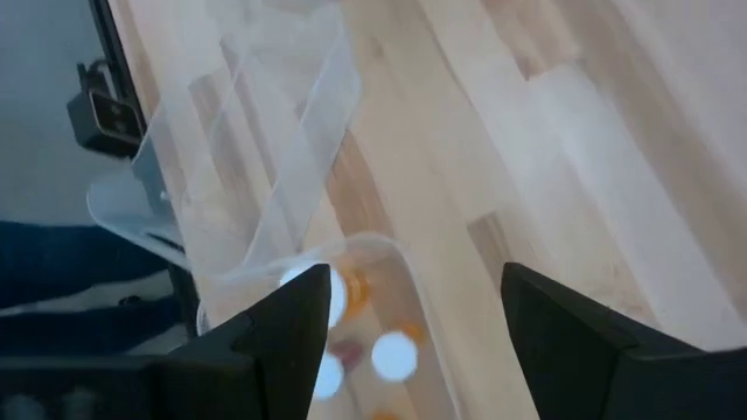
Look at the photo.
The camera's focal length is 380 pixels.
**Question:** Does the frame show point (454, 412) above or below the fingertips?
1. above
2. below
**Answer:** 2.

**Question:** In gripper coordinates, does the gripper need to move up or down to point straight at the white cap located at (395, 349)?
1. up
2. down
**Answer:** 2.

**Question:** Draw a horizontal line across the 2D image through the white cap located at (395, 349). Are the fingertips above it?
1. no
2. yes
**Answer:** 2.

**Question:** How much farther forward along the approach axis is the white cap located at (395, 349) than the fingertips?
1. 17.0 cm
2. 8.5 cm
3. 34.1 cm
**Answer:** 2.

